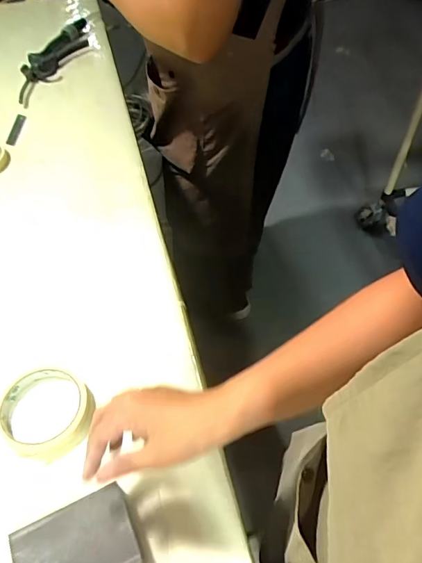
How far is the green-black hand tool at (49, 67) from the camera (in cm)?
91.9
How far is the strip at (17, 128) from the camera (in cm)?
78.9
